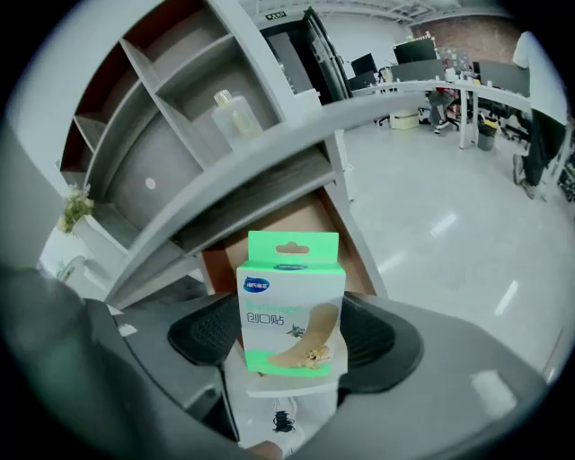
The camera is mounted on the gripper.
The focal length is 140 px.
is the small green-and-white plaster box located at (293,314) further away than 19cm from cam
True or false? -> false
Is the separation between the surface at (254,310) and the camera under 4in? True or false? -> true
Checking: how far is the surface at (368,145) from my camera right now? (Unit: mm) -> 1580mm.
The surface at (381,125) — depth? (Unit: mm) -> About 1995mm.
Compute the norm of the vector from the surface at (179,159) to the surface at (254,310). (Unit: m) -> It's about 0.58m.
